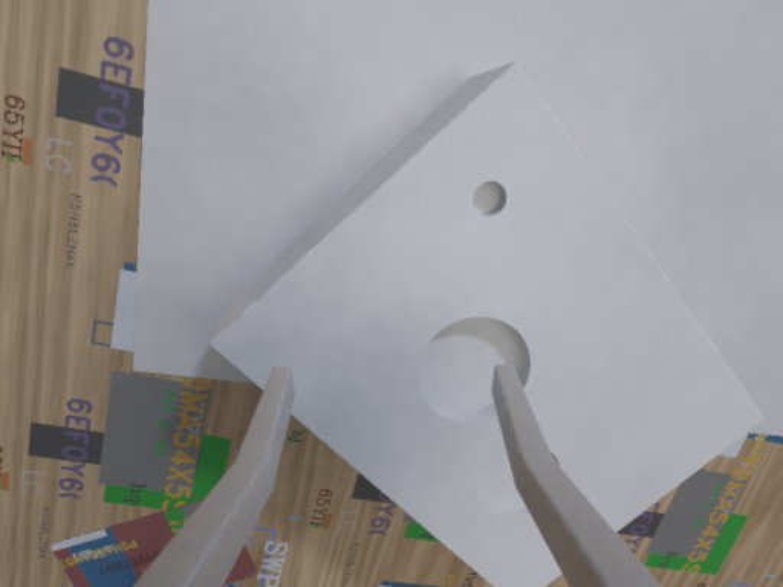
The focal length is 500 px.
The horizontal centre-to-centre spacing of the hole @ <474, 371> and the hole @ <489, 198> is 62 millimeters.
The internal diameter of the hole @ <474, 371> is 42 millimeters.
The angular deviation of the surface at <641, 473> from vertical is 90°.
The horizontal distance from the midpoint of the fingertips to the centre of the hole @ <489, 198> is 53 millimeters.
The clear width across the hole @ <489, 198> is 11 millimeters.
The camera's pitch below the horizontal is 71°.
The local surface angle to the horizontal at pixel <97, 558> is 0°.
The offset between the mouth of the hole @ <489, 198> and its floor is 7 millimeters.
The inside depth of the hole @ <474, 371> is 8 millimeters.
